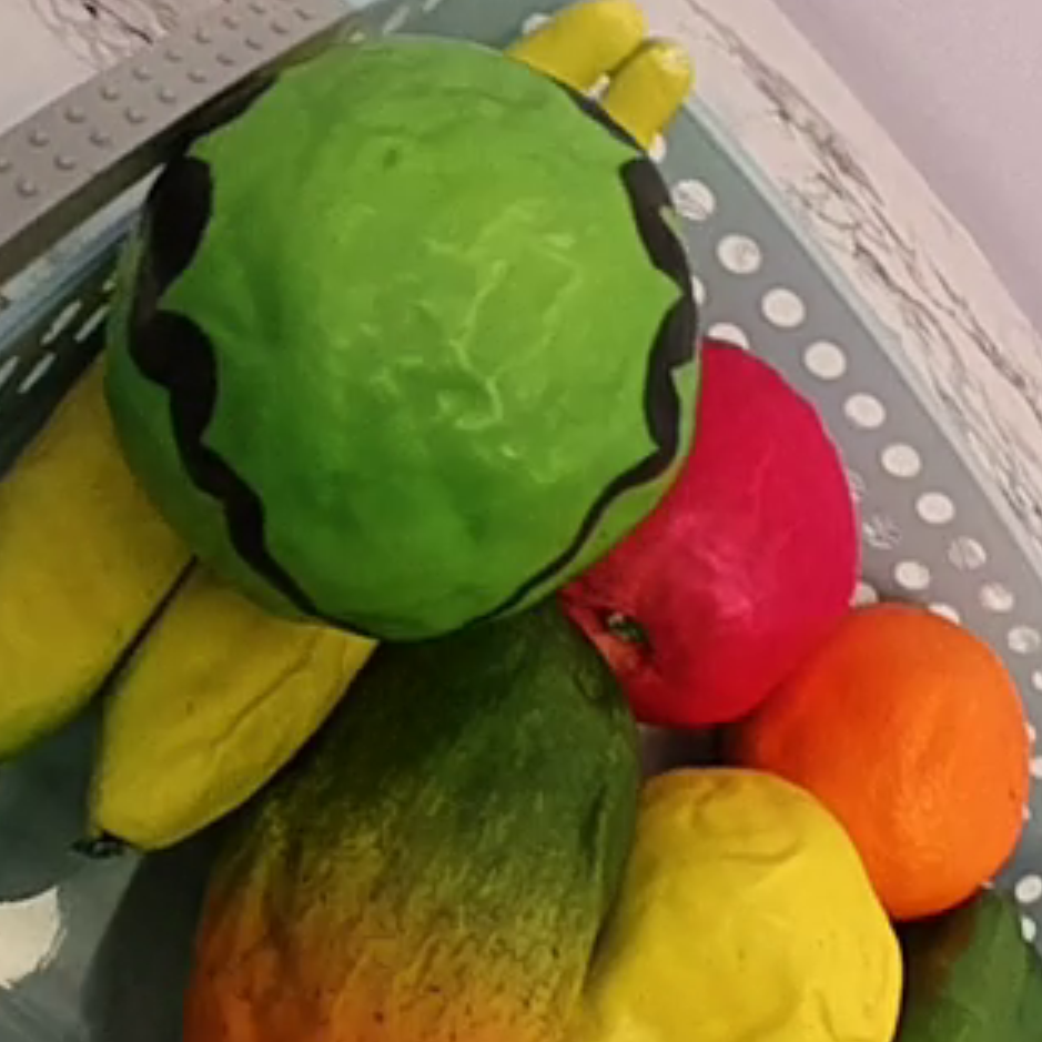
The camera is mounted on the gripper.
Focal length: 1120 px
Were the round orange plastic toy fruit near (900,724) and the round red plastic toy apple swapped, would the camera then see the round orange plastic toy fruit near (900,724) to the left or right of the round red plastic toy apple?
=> Left.
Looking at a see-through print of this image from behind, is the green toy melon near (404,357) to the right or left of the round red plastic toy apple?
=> Right.
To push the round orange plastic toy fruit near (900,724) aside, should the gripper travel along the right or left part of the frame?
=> Right.
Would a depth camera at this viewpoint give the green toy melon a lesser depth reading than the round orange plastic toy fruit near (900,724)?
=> Yes.
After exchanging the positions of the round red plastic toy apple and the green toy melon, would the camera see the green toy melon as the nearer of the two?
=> No.
